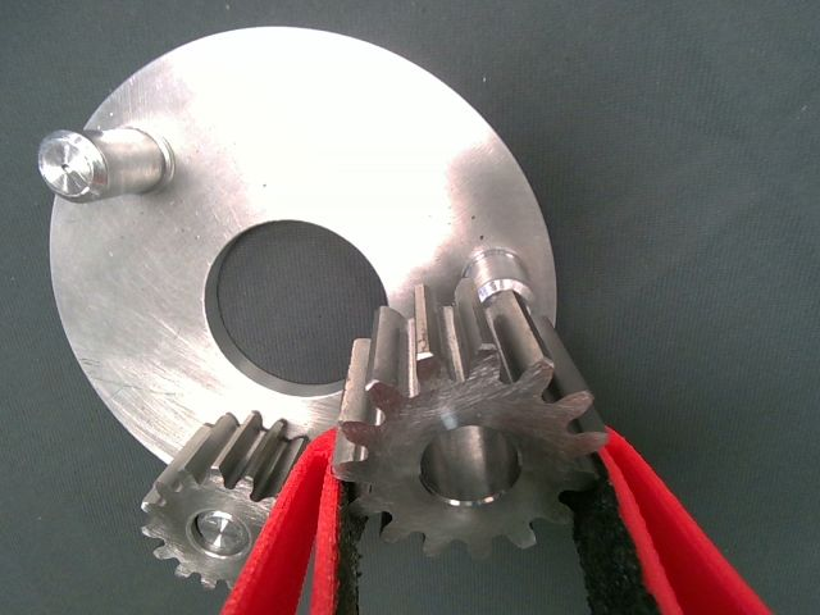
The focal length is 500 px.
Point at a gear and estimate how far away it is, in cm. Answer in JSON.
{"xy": [209, 502], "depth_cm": 12.2}
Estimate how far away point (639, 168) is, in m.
0.119
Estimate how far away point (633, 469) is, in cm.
7.2
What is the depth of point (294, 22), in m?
0.113
